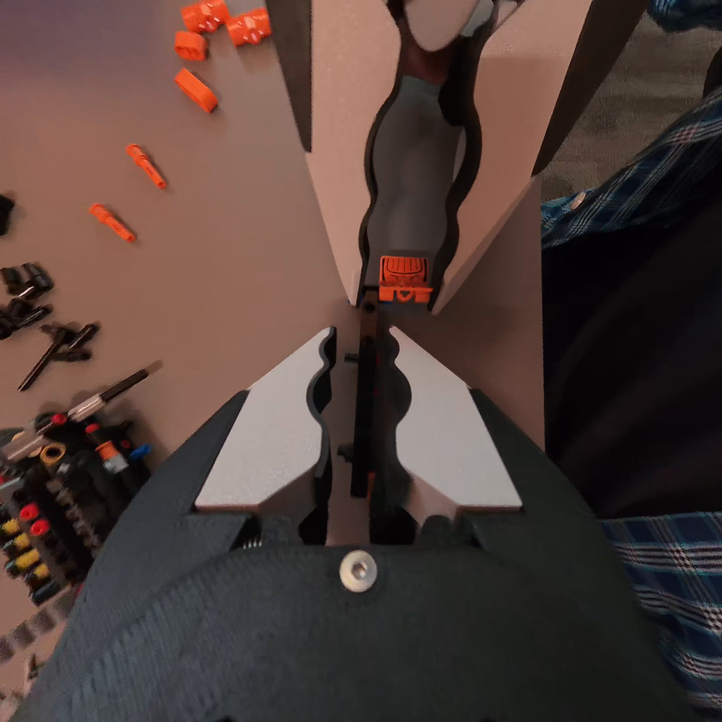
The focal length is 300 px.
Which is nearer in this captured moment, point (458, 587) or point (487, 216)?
point (458, 587)

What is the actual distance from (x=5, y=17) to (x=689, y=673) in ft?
1.518

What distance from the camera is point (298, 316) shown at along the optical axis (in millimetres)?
168

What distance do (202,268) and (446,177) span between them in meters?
0.145

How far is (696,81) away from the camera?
93.8 centimetres

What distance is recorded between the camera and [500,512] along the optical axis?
6.2 centimetres

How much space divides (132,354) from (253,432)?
132mm

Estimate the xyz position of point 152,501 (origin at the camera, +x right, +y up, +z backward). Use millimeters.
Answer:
(-44, -29, -63)

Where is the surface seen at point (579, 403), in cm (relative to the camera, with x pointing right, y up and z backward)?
(12.1, -2.3, -16.8)

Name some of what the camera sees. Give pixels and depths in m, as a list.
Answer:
- partly built black chassis (58, 488): 0.141 m
- long black beam (366, 410): 0.158 m

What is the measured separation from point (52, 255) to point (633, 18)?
0.840ft

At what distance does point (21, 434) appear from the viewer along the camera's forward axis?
0.141 m

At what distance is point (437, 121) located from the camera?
17.0 cm

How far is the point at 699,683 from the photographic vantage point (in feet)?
0.397

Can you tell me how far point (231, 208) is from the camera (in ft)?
0.552

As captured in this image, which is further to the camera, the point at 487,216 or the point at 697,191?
the point at 697,191

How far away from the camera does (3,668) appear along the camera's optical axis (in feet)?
0.529

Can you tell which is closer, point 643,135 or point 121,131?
point 121,131
